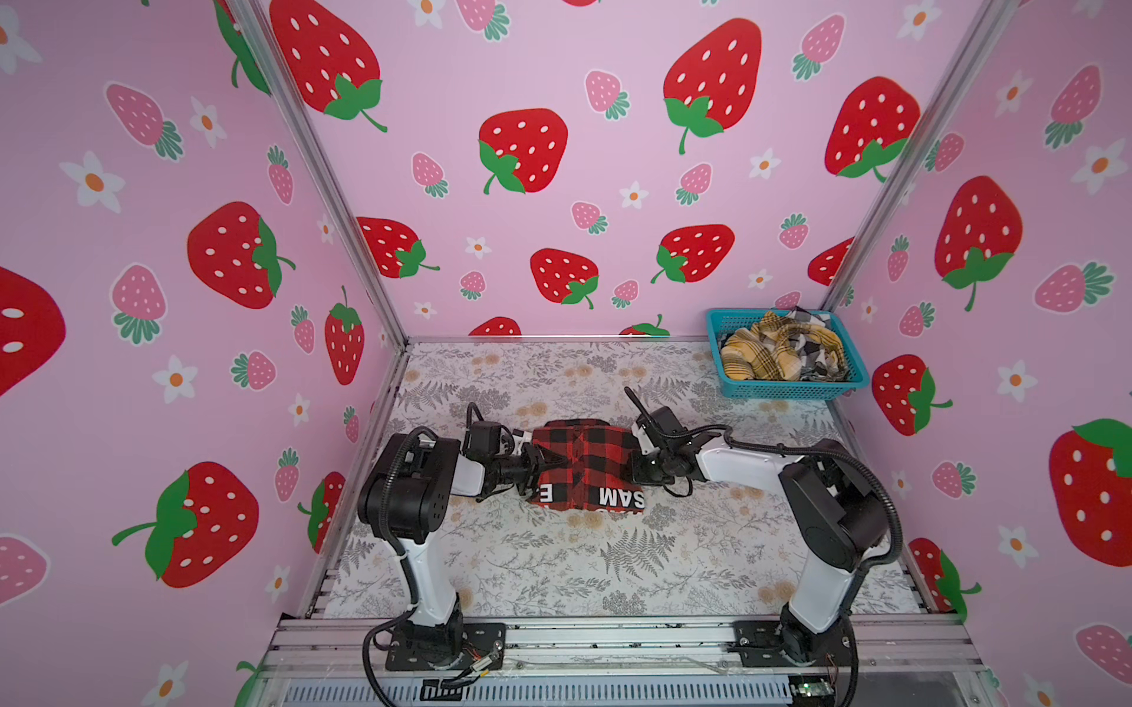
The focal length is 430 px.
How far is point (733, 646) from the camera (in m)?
0.759
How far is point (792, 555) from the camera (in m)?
0.856
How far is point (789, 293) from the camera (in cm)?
116.5
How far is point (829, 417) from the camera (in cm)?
107.5
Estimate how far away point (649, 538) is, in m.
0.879
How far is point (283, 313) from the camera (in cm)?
80.9
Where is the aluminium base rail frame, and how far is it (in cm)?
(295, 662), 74.4 cm
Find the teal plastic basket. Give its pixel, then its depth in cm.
(760, 354), 105.8 cm
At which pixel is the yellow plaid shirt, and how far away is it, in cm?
(766, 351), 105.9 cm
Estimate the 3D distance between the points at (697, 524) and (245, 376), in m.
0.868
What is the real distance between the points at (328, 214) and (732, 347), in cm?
97.5
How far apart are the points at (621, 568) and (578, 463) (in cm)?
22.1
